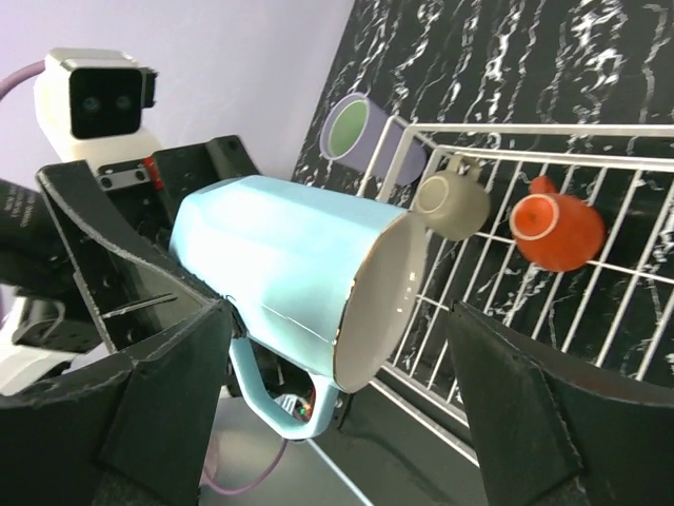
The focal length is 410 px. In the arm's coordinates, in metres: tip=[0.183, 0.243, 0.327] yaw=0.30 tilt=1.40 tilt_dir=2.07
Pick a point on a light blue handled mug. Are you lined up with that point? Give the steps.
Light blue handled mug: at (319, 268)
Going straight down, the gripper lands at: (336, 311)
Gap right in the image ≈ 0.000 m
Gap up in the image ≈ 0.015 m
Image right, in the arm's axes = (cos(yaw), sin(yaw)) = (cos(0.30), sin(0.30)) = (0.955, 0.296)
Image up, in the arm's axes = (-sin(yaw), cos(yaw)) = (-0.296, 0.955)
Move = gap right · image right + gap up · image up = 0.000 · (0.955, 0.296) + 0.015 · (-0.296, 0.955) = (-0.004, 0.014) m
Target = tip + move = (0.183, 0.243) + (-0.004, 0.014) = (0.179, 0.257) m
Distance to move = √((-0.004)² + 0.014²) = 0.015 m
Lined up (within 0.02 m)? 0.015 < 0.02, so yes
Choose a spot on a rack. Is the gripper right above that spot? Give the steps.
Rack: at (607, 326)
Going straight down, the gripper lands at: (336, 311)
Gap right in the image ≈ 0.000 m
Gap up in the image ≈ 0.050 m, after correcting for the viewing angle (in raw pixels, the point is below the landing spot)
Image right, in the arm's axes = (cos(yaw), sin(yaw)) = (cos(0.30), sin(0.30)) = (0.955, 0.296)
Image up, in the arm's axes = (-sin(yaw), cos(yaw)) = (-0.296, 0.955)
Move = gap right · image right + gap up · image up = 0.000 · (0.955, 0.296) + 0.050 · (-0.296, 0.955) = (-0.015, 0.048) m
Target = tip + move = (0.183, 0.243) + (-0.015, 0.048) = (0.168, 0.291) m
Distance to move = √((-0.015)² + 0.048²) = 0.050 m
Lined up (within 0.02 m)? 0.050 ≥ 0.02, so no
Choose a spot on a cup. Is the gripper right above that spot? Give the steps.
Cup: at (558, 231)
Going straight down, the gripper lands at: (336, 311)
Gap right in the image ≈ 0.012 m
Gap up in the image ≈ 0.104 m
Image right, in the arm's axes = (cos(yaw), sin(yaw)) = (cos(0.30), sin(0.30)) = (0.955, 0.296)
Image up, in the arm's axes = (-sin(yaw), cos(yaw)) = (-0.296, 0.955)
Move = gap right · image right + gap up · image up = 0.012 · (0.955, 0.296) + 0.104 · (-0.296, 0.955) = (-0.019, 0.103) m
Target = tip + move = (0.183, 0.243) + (-0.019, 0.103) = (0.164, 0.346) m
Distance to move = √((-0.019)² + 0.103²) = 0.105 m
Lined up (within 0.02 m)? 0.105 ≥ 0.02, so no
